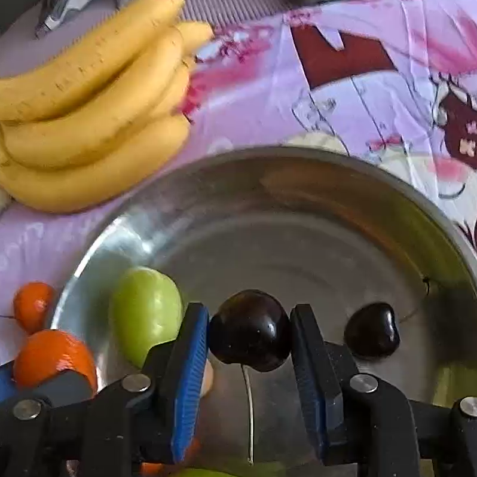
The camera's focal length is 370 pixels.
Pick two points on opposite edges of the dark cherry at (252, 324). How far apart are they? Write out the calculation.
Physical size ≈ 2.5 cm
Edges: (242, 364), (261, 292)
Size in pixels = √((261 − 242)² + (364 − 292)²) = 74 px
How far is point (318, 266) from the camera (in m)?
0.203
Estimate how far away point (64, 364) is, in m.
0.127
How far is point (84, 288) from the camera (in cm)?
20.1
